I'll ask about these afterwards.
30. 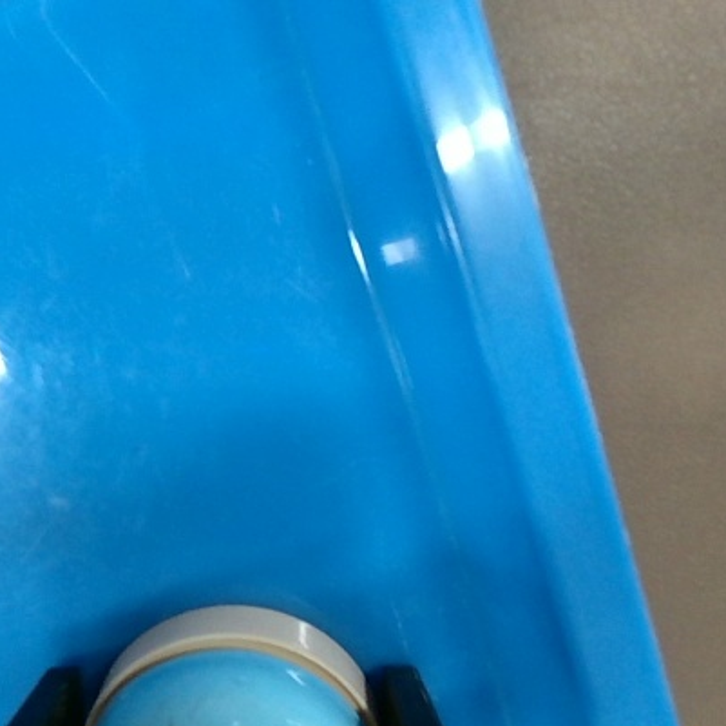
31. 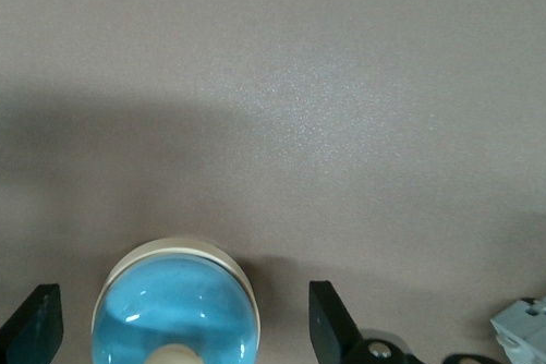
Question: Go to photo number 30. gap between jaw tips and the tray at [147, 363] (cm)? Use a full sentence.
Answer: The separation between the fingertips and the tray at [147, 363] measures 8.0 cm.

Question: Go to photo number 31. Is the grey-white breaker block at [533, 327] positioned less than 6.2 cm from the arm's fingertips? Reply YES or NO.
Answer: NO

